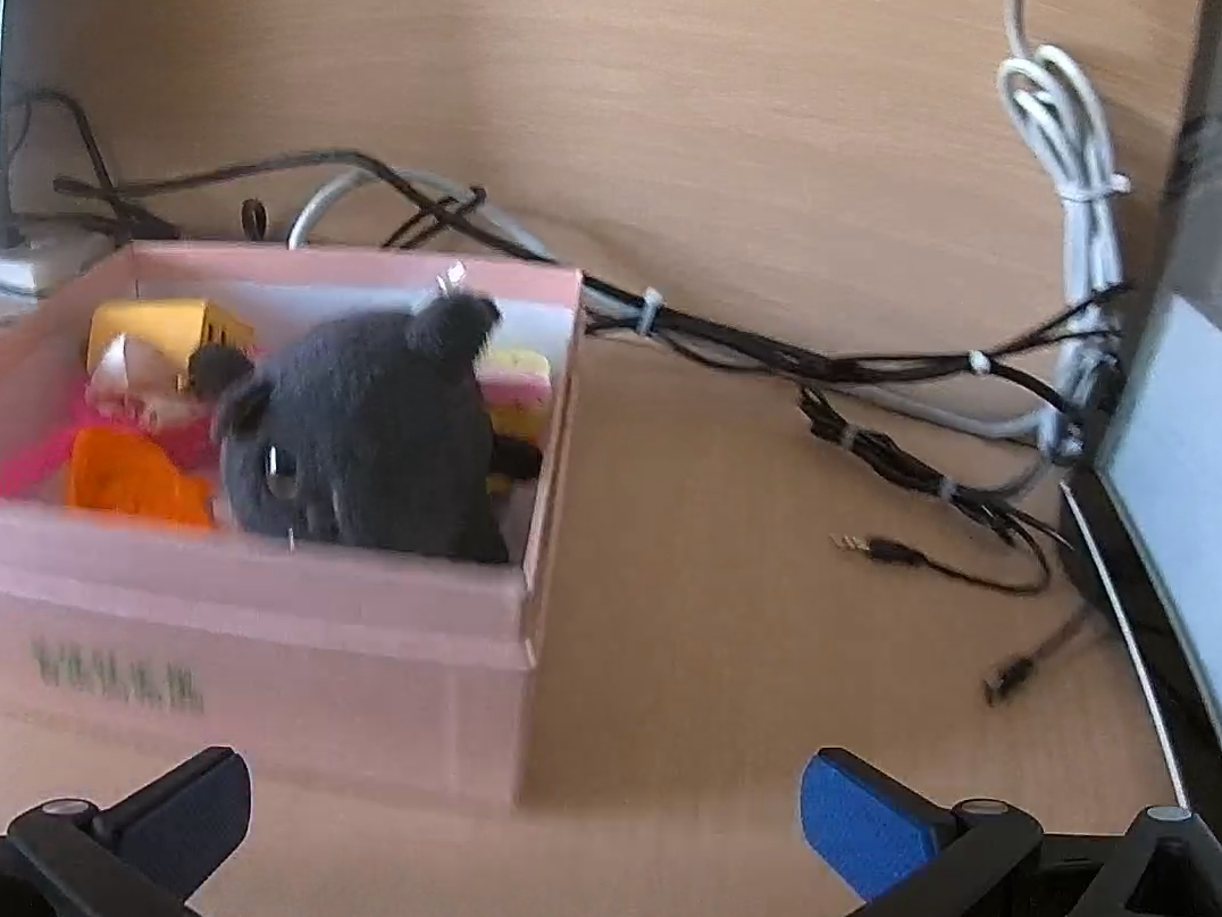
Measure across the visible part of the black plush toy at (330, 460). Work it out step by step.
True size ≈ 6.3 cm
Edge pixels: (221, 485), (490, 424)
Size in pixels = √((490 - 221)² + (485 - 424)²) = 276 px
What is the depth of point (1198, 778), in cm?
17.3
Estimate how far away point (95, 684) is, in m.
0.18
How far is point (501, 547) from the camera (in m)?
0.19
